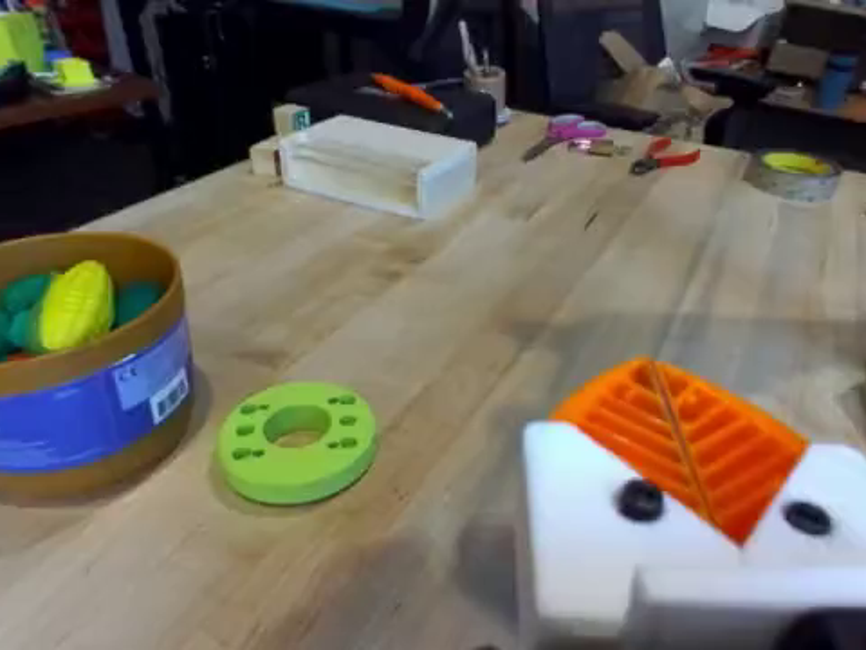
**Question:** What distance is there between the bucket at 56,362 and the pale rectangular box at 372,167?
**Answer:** 42.9 centimetres

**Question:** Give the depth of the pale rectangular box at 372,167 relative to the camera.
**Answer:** 68.1 centimetres

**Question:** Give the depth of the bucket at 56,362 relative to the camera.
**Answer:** 30.1 centimetres

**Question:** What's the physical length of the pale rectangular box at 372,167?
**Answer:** 21.4 centimetres

